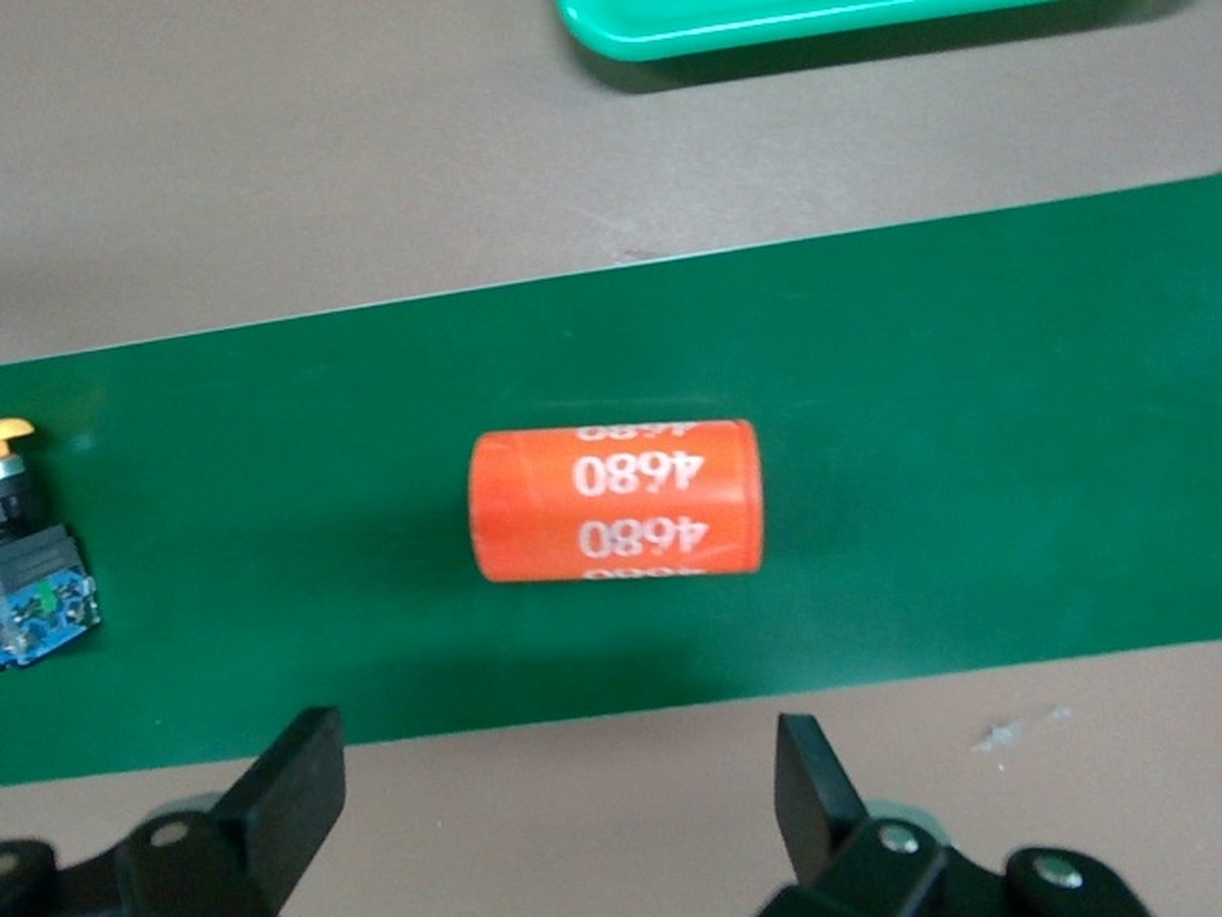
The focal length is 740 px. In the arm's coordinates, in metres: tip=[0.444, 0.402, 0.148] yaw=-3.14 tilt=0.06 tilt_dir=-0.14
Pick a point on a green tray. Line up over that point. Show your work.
Green tray: pixel (625, 29)
Where the gripper would land: (597, 614)
Error right in the picture: about 0.009 m
Error up in the picture: about 0.206 m
Picture right, in the arm's axes = (cos(yaw), sin(yaw)) = (cos(-3.14), sin(-3.14)) = (-1.000, -0.002)
Picture up, in the arm's axes = (-sin(yaw), cos(yaw)) = (0.002, -1.000)
Move = error right * picture right + error up * picture up = 0.009 * (-1.000, -0.002) + 0.206 * (0.002, -1.000) = (-0.009, -0.206) m
Target = tip + move = (0.444, 0.402) + (-0.009, -0.206) = (0.435, 0.196) m
Length of the move = sqrt((-0.009)^2 + (-0.206)^2) = 0.206 m
Already lined up (within 0.02 m)? 0.206 >= 0.02, so no
